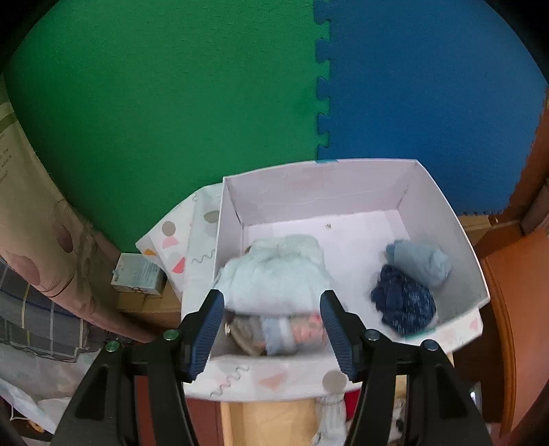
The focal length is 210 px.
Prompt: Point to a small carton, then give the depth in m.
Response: <137, 274>, 0.574 m

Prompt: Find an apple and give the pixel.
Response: No apple in this image

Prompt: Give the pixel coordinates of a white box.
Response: <443, 202>

